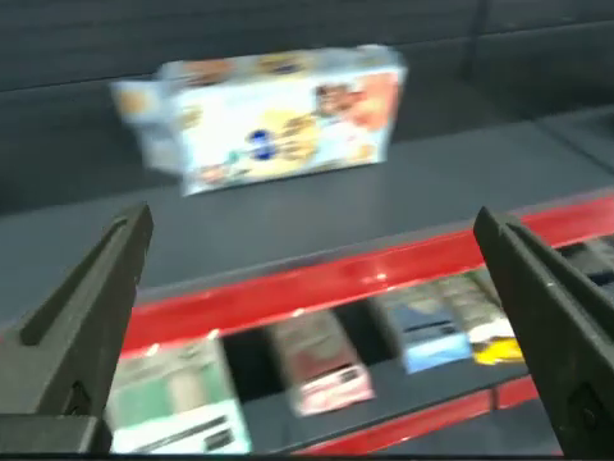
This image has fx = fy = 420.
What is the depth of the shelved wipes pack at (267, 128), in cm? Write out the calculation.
True size ≈ 11.6 cm
Edge pixels: (255, 55), (276, 179)
Size in the image = √((276 − 255)² + (179 − 55)²) = 126 px
Distance from the camera = focal length × true size / size in the image = 420 × 11.6 / 126 = 38.7 cm
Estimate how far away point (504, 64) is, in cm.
64.5
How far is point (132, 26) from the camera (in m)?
0.481
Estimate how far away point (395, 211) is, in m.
0.388
